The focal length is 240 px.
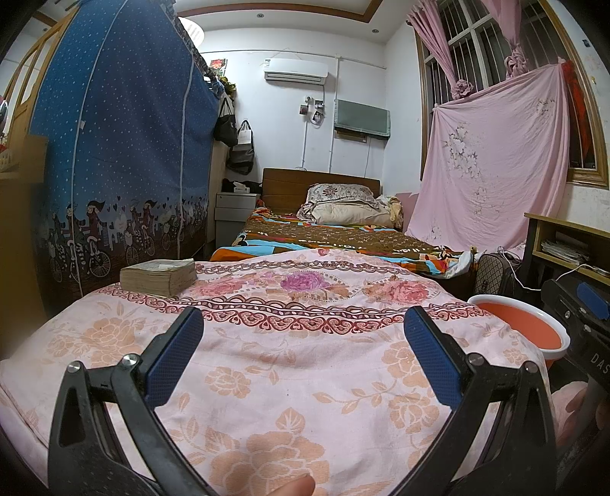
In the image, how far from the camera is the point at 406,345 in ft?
0.60

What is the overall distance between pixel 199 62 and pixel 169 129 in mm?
660

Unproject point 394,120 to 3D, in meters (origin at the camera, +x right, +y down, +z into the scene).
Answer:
(1.135, -1.489, 2.412)

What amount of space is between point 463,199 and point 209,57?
11.083 feet

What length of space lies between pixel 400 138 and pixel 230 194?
6.428 feet

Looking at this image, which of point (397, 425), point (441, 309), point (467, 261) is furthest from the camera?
point (467, 261)

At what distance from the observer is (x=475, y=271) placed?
2.787 feet

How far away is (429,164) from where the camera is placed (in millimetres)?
1747

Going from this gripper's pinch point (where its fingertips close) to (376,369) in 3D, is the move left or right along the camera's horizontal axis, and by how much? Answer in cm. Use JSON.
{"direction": "right", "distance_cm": 5.9}

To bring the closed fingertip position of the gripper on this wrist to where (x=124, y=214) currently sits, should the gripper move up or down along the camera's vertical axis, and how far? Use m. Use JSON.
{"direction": "up", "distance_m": 0.145}

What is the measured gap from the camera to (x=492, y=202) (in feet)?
3.52

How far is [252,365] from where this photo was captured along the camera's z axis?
16.7 centimetres

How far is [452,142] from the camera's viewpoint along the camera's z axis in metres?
1.44

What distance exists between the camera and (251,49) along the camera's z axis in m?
2.28

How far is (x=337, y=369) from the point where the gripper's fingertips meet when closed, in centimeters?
8.0

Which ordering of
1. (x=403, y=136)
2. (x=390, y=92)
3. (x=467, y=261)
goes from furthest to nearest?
1. (x=390, y=92)
2. (x=403, y=136)
3. (x=467, y=261)

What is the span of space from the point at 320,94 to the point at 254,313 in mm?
2984

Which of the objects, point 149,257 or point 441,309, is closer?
point 441,309

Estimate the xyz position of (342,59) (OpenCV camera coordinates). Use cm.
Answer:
(55.3, -246.8, 240.9)

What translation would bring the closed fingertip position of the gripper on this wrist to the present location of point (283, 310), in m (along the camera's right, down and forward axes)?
(-0.020, 0.041, 0.130)

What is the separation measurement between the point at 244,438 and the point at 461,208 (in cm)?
176.3

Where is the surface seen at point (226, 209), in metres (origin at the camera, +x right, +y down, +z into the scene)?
(-0.733, -0.333, 2.221)

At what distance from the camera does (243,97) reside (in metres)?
2.43

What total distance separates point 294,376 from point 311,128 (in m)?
2.85

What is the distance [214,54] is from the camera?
2246mm

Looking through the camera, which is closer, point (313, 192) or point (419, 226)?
point (419, 226)

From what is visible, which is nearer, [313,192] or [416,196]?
[416,196]
